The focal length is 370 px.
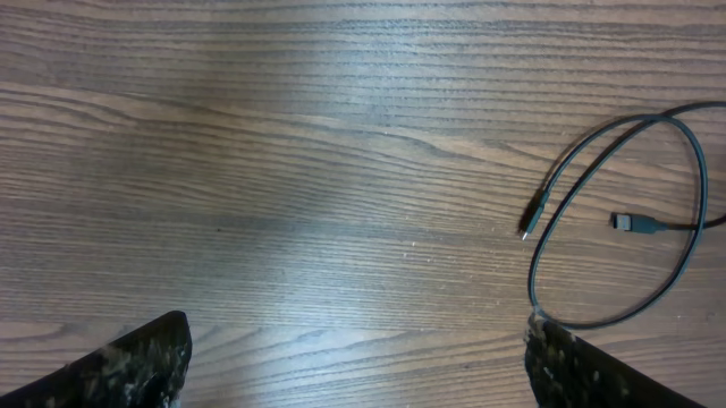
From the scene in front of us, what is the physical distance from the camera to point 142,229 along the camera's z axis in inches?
9.72

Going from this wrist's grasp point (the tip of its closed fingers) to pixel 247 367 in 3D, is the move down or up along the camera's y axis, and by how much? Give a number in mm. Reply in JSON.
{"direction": "down", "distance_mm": 98}

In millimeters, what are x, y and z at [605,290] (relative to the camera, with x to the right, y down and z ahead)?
(217, 78, 328)

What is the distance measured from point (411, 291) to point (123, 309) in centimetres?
21.4

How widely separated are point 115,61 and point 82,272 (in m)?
0.143

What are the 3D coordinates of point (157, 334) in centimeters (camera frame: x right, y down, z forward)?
(-4.5, 2.9, 8.0)

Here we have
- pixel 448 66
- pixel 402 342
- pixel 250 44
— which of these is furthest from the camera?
pixel 402 342

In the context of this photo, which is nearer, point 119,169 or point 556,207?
point 119,169

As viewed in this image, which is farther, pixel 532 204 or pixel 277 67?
pixel 532 204

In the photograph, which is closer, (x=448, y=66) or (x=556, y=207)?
(x=448, y=66)

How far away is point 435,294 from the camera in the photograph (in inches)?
11.83

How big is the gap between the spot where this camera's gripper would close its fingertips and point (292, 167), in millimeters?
172

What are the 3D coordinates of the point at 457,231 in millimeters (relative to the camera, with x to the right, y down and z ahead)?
(73, 21, 285)

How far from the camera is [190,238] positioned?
0.834 ft

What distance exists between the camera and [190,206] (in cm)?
24.7

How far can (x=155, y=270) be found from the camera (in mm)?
257

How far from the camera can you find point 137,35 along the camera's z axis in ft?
0.696

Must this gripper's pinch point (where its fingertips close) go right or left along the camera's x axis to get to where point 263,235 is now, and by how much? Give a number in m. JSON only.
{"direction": "left", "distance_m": 0.070}

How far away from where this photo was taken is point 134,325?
0.267 meters

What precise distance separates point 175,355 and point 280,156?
17.3 cm

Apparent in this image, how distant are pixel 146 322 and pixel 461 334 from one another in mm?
250

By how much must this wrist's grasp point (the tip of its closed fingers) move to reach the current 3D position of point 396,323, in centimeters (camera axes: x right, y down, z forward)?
(2.8, 6.5, 20.8)

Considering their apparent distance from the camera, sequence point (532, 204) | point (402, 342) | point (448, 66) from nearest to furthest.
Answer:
point (448, 66), point (532, 204), point (402, 342)

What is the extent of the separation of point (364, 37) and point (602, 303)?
30.9 centimetres

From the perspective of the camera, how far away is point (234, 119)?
0.235 metres

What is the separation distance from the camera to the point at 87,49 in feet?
0.690

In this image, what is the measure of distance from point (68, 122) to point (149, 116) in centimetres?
4.6
